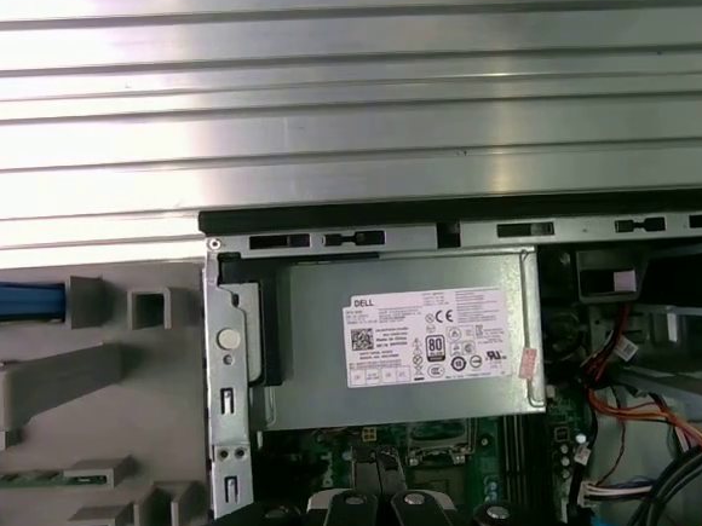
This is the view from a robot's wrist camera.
What's the distance from my viewpoint to the spot at [7, 386]?
Looks like 9.0 inches.
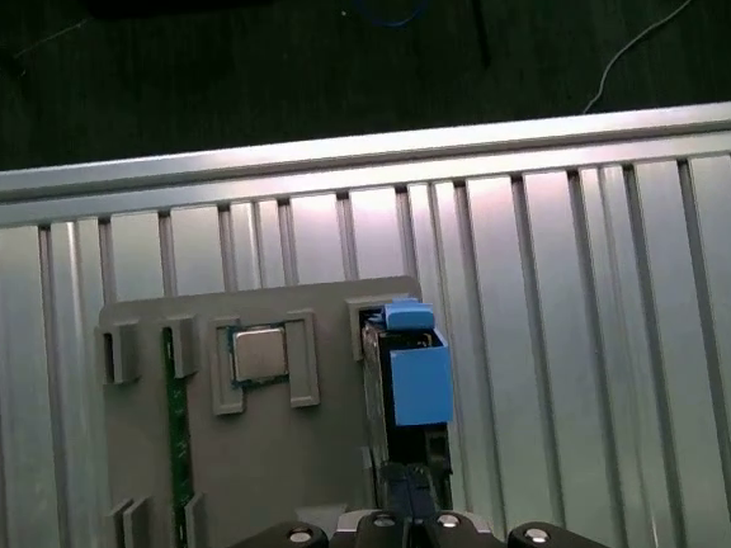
What's the distance from my viewpoint to the spot at [433, 36]?
Looks like 46.6 inches.
